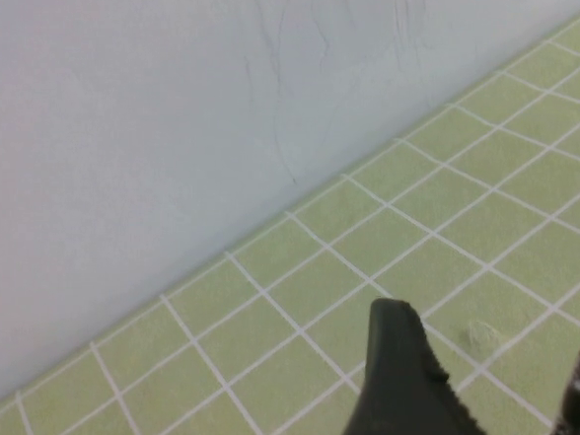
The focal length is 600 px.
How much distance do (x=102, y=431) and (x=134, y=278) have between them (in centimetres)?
9.5

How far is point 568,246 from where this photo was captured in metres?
0.310

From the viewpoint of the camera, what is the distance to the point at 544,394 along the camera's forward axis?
0.842 ft

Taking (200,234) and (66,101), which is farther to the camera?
(200,234)

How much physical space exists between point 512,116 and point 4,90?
306 mm

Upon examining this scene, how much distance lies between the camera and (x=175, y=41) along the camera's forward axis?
31.6cm

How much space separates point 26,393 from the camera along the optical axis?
1.130ft

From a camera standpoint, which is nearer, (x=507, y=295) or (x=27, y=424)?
(x=507, y=295)

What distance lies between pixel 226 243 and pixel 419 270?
0.131m

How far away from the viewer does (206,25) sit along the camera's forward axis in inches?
12.64

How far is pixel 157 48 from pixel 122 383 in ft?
0.596

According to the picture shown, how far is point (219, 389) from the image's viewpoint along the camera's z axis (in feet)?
1.008

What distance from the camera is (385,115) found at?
0.423 metres

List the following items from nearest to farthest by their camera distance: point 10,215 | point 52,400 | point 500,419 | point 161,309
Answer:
point 500,419
point 10,215
point 52,400
point 161,309

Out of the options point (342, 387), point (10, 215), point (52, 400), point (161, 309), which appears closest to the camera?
point (342, 387)

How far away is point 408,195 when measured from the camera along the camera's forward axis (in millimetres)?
374

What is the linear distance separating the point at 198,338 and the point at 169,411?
45 millimetres

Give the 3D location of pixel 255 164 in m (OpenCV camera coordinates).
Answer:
(-0.022, -0.034, 0.381)

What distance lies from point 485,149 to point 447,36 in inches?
3.62

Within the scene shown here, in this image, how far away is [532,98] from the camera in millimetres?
410

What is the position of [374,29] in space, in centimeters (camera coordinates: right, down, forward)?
(5.4, -12.0, 38.4)

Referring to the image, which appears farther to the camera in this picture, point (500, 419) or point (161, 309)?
point (161, 309)

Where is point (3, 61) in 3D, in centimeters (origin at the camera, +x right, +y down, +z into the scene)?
(-13.2, -7.2, 27.5)
